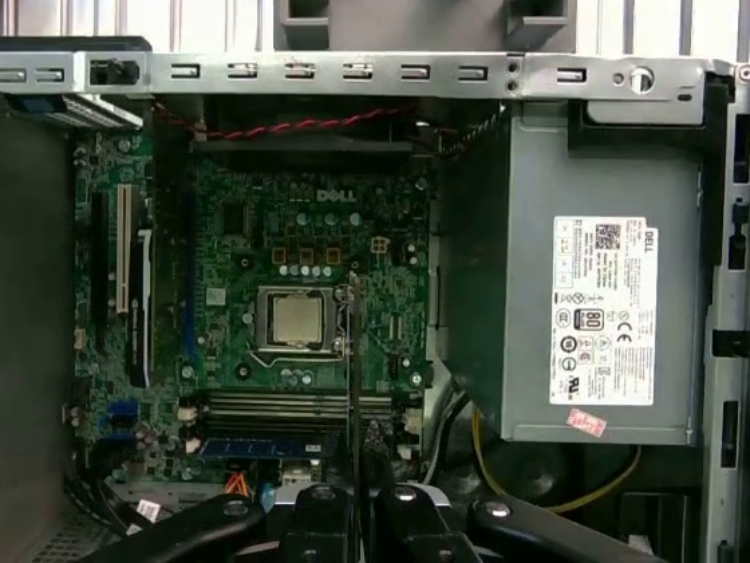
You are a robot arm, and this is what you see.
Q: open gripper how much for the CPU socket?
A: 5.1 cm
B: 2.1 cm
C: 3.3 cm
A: A
